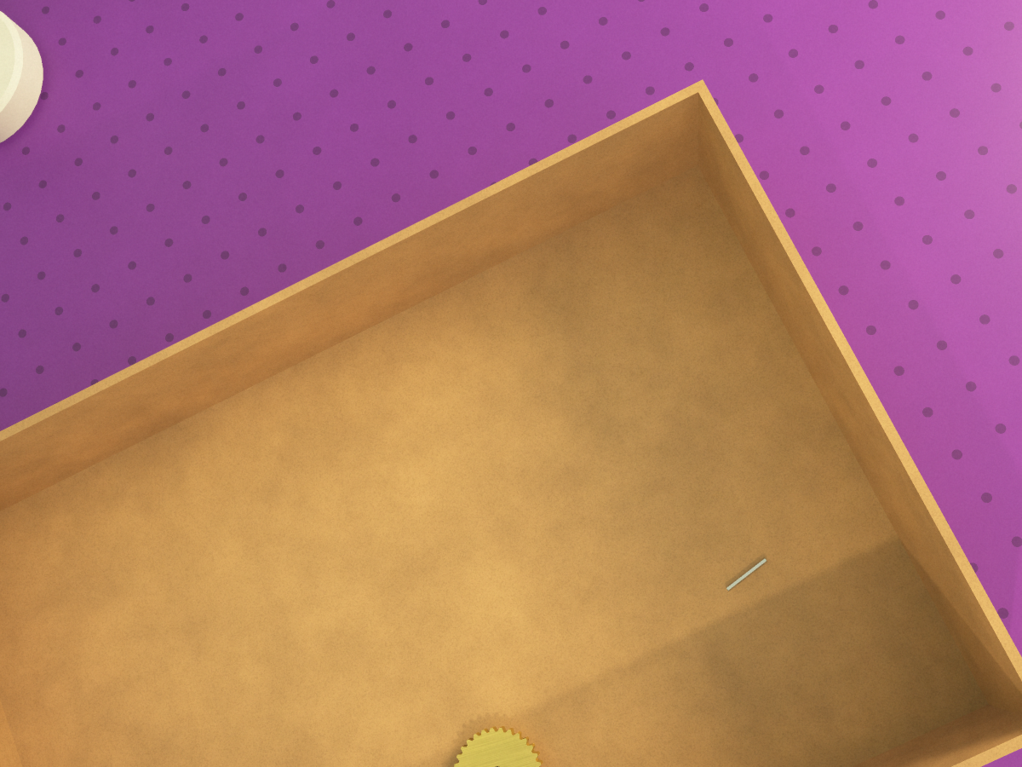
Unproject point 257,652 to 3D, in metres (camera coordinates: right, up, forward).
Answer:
(-0.169, -0.179, 0.779)

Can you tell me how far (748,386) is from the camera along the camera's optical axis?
761 millimetres

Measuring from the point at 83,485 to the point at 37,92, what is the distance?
0.988 ft

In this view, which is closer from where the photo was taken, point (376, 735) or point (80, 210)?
point (376, 735)

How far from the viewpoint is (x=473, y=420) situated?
785mm

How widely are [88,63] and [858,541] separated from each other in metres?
0.66

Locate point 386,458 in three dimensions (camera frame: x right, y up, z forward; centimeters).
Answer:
(-8.4, -5.1, 79.0)

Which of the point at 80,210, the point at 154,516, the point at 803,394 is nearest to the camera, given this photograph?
the point at 803,394

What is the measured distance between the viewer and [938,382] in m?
0.75

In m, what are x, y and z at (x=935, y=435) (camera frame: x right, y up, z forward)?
(0.269, -0.033, 0.741)

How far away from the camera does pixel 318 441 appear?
799 millimetres

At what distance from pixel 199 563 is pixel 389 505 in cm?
13.8

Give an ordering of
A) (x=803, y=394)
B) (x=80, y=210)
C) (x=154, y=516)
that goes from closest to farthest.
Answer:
(x=803, y=394) < (x=154, y=516) < (x=80, y=210)

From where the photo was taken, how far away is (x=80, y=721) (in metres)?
0.79

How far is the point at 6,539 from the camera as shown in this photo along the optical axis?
82.1 centimetres

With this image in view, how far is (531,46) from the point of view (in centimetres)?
83.2

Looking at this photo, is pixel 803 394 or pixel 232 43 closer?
pixel 803 394

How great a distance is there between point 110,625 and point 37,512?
9.8 centimetres

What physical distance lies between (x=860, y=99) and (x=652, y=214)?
0.524 ft

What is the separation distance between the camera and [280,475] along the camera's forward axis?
799 mm

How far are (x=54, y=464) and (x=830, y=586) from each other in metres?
0.52

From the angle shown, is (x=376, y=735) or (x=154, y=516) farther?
(x=154, y=516)

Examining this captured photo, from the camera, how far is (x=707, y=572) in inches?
29.29
